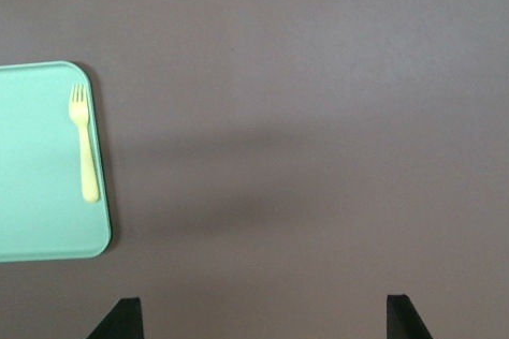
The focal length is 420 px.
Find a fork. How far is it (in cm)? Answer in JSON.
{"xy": [78, 106], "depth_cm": 53.9}
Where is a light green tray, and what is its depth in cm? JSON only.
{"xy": [16, 207], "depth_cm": 56.9}
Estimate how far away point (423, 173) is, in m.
0.54
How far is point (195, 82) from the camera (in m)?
0.54
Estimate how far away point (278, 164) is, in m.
0.55
